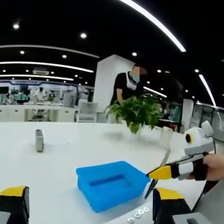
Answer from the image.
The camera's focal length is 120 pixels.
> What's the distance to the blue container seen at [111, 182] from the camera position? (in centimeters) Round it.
roughly 31 cm
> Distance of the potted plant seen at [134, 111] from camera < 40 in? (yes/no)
yes
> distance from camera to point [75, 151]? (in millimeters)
roughly 493 mm
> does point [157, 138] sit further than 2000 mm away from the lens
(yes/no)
no
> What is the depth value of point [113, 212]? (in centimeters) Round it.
roughly 20 cm
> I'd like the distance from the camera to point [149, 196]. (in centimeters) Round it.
roughly 26 cm
